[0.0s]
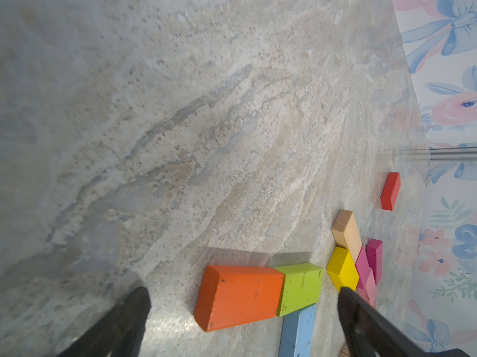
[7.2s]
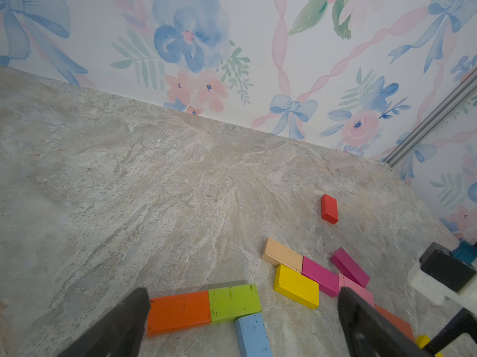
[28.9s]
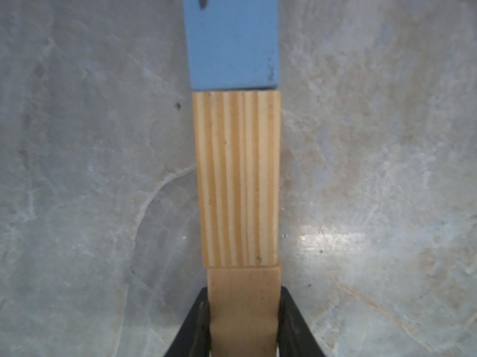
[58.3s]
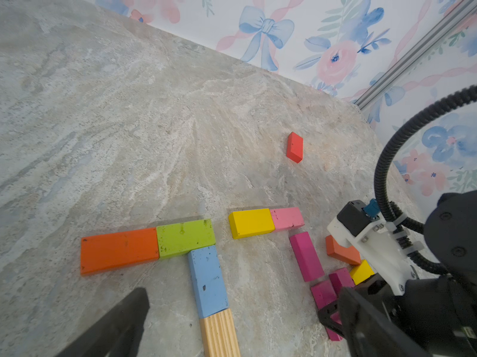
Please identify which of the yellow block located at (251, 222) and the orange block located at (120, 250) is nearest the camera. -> The orange block
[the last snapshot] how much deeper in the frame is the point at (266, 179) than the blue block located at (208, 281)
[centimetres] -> 12.7 cm
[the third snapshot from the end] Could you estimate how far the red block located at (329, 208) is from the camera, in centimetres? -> 39.2 cm
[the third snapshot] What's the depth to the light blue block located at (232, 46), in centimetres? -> 6.0 cm
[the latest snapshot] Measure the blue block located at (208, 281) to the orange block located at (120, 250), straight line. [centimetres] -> 8.5 cm
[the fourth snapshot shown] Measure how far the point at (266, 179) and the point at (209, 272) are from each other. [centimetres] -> 16.9 cm
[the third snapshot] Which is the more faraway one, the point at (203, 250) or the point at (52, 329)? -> The point at (52, 329)
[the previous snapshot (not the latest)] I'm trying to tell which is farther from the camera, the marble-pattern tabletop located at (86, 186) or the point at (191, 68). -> The marble-pattern tabletop located at (86, 186)
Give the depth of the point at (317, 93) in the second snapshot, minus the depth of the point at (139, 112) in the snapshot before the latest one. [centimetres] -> 45.8 cm
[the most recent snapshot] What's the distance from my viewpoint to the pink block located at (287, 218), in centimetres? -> 28.6 cm
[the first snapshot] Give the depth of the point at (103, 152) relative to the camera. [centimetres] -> 8.3 cm
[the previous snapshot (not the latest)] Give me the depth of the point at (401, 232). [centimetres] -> 8.4 cm
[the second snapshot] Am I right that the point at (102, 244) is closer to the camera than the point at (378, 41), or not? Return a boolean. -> True
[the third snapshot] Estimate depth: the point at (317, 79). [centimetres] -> 7.3 cm
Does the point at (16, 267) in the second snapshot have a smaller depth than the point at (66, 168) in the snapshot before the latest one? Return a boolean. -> False
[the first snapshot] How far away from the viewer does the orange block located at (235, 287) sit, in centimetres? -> 11.3 cm
